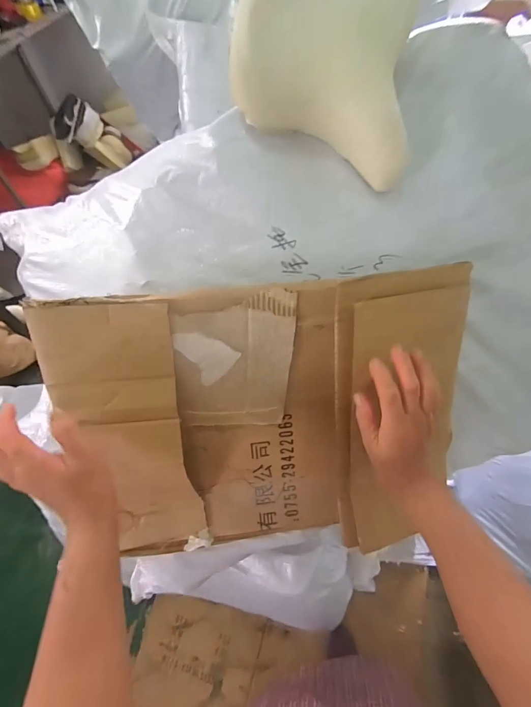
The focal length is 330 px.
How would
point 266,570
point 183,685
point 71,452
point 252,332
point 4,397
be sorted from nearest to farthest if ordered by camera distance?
point 71,452
point 252,332
point 266,570
point 4,397
point 183,685

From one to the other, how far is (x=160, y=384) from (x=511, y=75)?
58.7cm

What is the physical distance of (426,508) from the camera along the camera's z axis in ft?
1.158

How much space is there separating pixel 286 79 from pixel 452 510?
50.8 centimetres

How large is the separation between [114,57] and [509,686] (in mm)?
1235

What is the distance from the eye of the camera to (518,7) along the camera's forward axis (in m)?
1.413

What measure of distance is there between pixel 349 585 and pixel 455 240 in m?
0.680

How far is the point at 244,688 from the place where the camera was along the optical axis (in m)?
0.938

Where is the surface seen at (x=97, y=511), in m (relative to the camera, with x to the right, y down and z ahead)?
(-0.154, 0.146, 0.305)

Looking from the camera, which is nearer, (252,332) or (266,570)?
(252,332)

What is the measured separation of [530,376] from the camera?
476mm

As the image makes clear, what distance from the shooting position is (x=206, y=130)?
45.9 centimetres

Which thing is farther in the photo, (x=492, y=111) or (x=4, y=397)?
(x=4, y=397)

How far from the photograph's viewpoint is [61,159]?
77.21 inches

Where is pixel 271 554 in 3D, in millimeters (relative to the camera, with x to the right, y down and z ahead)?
(11, 371, 611)

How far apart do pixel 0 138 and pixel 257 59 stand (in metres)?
2.583

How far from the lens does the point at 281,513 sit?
19.29 inches

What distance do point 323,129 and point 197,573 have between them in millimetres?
654

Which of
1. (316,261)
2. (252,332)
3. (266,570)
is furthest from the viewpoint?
(266,570)

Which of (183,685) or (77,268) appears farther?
(183,685)

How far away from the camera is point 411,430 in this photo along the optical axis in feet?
1.177

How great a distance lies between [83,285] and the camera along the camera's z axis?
1.567 feet

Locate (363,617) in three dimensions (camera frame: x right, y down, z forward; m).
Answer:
(0.304, 0.817, 1.026)
